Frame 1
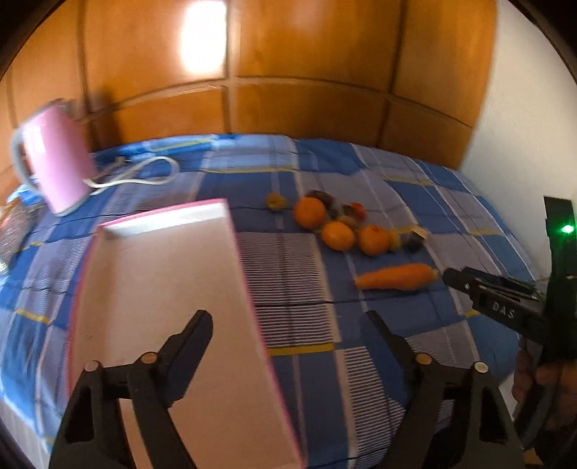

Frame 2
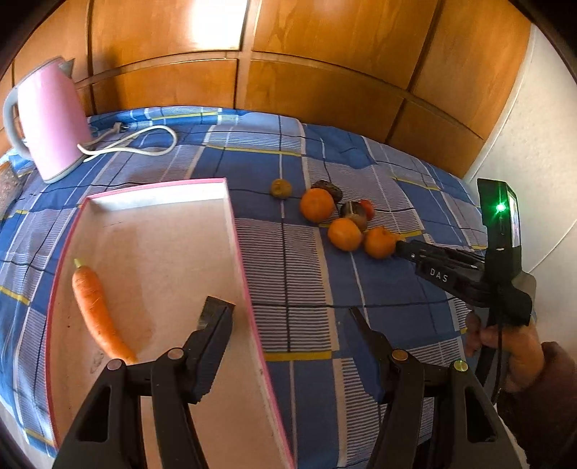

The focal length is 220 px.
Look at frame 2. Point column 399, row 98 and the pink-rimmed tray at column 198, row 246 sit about 0.536 metres from each other.
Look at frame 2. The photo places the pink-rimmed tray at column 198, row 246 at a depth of 0.208 metres.
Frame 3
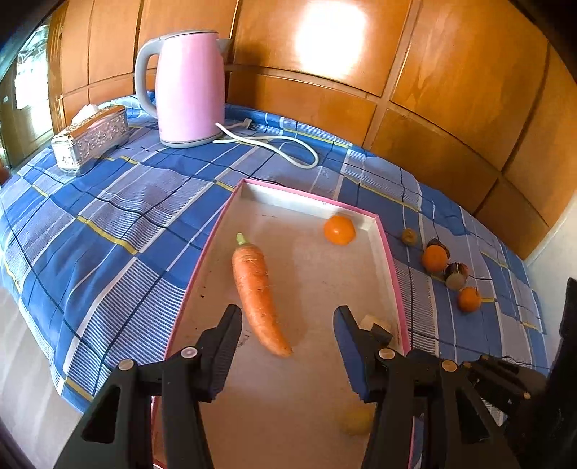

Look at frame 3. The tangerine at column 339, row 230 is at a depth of 0.246 metres.
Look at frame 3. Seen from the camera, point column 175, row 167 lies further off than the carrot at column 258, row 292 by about 0.139 metres.
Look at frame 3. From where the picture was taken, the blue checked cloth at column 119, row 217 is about 0.223 metres away.
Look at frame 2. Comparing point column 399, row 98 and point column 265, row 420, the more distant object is point column 399, row 98.
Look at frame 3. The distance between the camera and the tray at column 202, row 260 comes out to 0.175 metres.
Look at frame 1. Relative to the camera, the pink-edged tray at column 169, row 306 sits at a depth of 0.191 metres.
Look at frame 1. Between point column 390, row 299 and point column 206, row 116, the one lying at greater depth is point column 206, row 116.
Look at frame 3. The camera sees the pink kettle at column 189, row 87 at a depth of 0.280 metres.
